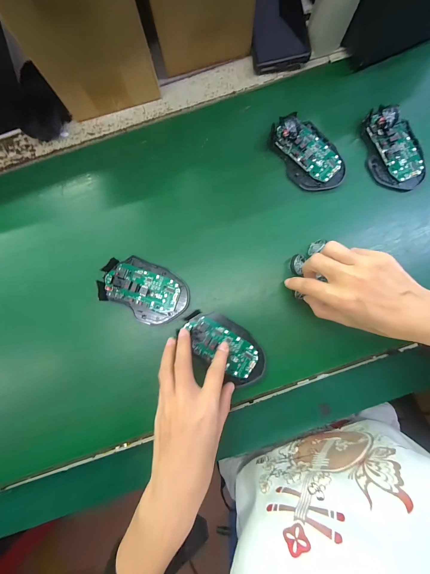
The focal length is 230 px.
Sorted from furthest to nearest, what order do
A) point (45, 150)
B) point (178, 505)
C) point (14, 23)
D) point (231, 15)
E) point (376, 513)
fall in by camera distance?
point (45, 150), point (231, 15), point (14, 23), point (178, 505), point (376, 513)

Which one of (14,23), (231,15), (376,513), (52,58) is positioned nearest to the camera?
(376,513)

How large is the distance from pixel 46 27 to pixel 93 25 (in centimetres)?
4.6

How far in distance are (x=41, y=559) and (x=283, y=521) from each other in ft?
5.447

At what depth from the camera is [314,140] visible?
319 mm

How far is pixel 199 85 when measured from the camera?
0.345 meters

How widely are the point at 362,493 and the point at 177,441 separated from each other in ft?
0.529

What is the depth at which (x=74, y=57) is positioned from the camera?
268 millimetres

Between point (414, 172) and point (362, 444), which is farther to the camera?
point (414, 172)

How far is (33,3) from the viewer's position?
0.221 meters

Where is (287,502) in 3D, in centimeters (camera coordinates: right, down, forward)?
(6.4, 19.0, 20.5)

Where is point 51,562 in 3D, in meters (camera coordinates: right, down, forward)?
(-0.774, 1.304, 1.103)

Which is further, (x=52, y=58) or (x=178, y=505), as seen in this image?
(x=52, y=58)

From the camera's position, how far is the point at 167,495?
0.669 ft

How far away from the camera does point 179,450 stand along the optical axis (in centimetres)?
21.5

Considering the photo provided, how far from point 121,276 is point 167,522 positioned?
0.252 m

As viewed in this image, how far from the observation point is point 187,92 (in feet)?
1.123

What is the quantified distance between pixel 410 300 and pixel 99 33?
0.422 m

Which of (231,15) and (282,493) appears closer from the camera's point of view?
(282,493)

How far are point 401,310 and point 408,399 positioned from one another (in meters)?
0.984

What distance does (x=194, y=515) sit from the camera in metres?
0.209

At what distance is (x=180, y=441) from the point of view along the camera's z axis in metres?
0.217

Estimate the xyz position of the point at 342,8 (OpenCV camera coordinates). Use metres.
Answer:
(0.159, -0.346, 0.289)
